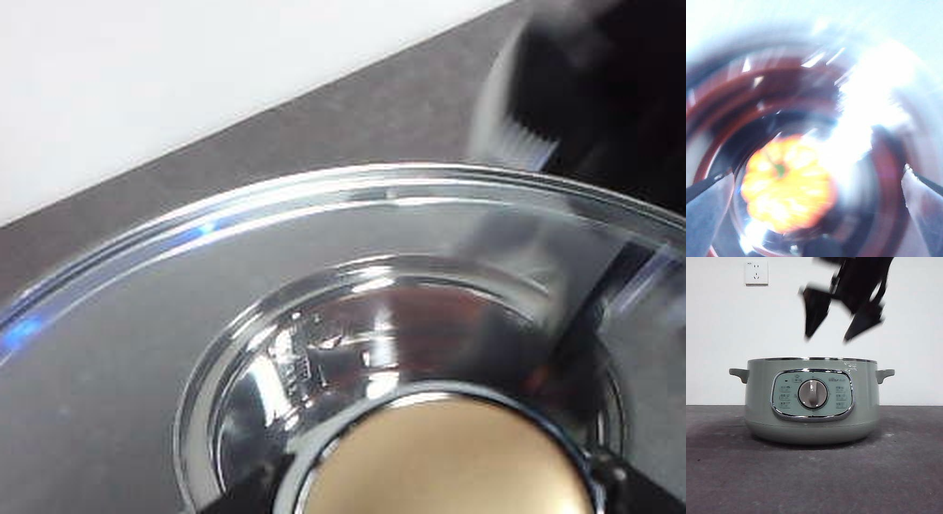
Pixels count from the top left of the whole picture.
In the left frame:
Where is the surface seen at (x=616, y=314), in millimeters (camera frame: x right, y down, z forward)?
(61, 13, 184)

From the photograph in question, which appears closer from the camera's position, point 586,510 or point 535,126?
point 586,510

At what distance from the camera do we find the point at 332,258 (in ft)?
0.605

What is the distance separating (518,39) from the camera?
1.047ft

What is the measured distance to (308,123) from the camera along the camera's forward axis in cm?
92.7

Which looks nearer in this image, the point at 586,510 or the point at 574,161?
the point at 586,510

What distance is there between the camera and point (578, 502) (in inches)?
4.01

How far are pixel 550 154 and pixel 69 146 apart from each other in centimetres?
63.2

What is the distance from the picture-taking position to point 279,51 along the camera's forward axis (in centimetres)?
92.4

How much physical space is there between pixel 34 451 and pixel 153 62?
0.719 meters

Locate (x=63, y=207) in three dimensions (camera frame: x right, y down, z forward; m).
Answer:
(-0.264, -0.046, 0.854)

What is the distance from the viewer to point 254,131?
3.034ft

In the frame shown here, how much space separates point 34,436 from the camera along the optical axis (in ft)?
0.555

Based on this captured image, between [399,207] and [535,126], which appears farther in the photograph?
[535,126]

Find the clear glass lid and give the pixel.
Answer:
[73,399]

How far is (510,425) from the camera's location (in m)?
0.107
